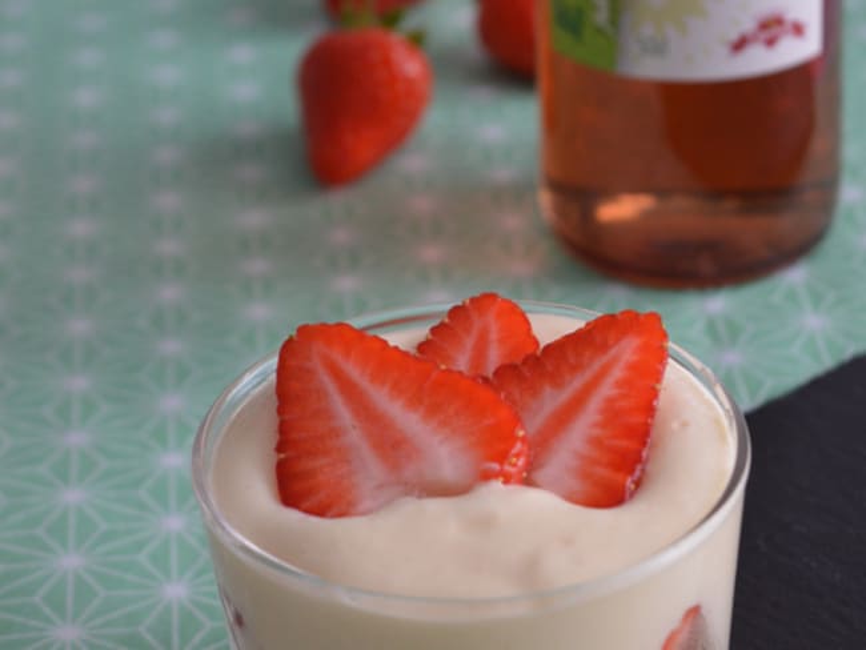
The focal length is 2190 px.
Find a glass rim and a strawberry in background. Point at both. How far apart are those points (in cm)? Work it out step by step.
Glass rim: at (560, 592), depth ≈ 25.6 cm
Strawberry in background: at (360, 96), depth ≈ 48.1 cm
Offset in the image plane ≈ 8.7 cm
Depth offset = 48.1 - 25.6 = 22.5 cm
Straight-line distance = √(offset in the image plane² + depth offset²) = √(8.7² + 22.5²) = 24.1 cm
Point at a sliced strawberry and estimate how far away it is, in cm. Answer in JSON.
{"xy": [383, 425], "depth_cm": 27.9}
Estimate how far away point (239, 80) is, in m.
0.543
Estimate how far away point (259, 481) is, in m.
0.281
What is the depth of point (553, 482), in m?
0.277
